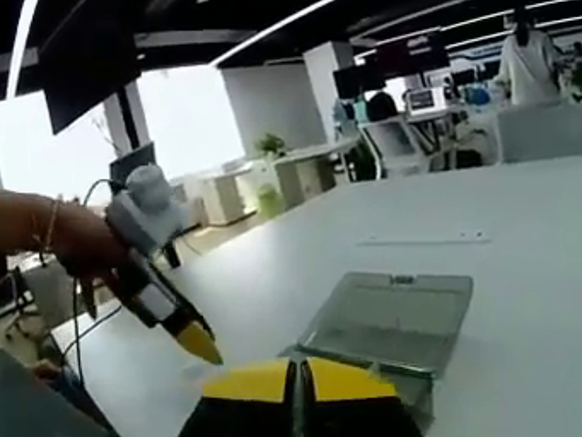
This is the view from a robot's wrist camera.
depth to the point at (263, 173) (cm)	454.1
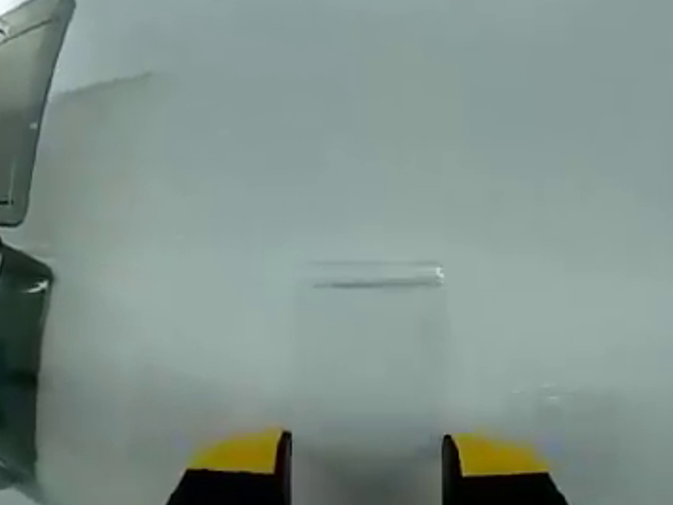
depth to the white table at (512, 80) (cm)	16.5
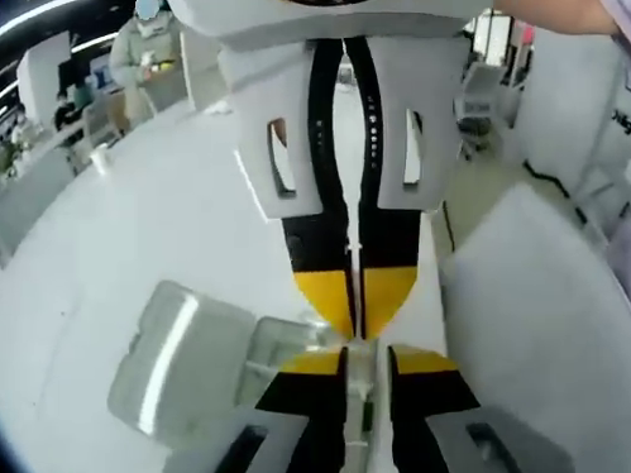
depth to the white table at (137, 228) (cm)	44.9
